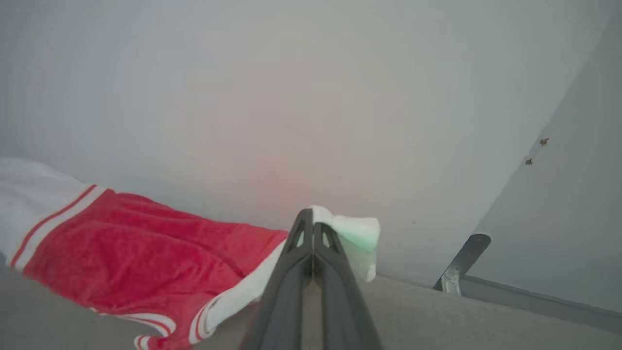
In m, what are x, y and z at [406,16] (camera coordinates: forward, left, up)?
(0.255, -0.103, 0.170)

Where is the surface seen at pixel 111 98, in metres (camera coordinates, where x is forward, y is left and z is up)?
(0.404, 0.342, 0.131)

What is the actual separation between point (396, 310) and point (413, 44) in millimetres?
316

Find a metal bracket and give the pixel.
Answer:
[461,265]

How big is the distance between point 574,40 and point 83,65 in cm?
66.0

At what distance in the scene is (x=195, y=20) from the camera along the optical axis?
29.9cm

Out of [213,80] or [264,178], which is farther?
[264,178]

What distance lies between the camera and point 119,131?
44.9 centimetres

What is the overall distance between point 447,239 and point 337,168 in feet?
0.793

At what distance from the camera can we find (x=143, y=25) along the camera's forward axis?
31.5cm

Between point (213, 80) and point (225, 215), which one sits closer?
point (213, 80)

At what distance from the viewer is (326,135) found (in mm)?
363

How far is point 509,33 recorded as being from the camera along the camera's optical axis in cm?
24.3

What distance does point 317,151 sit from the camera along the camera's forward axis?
0.384 meters

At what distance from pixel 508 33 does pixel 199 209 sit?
0.590 meters

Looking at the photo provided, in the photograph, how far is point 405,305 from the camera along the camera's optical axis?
305 mm

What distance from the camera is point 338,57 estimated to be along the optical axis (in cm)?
29.4

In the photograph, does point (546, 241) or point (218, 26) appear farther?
point (546, 241)
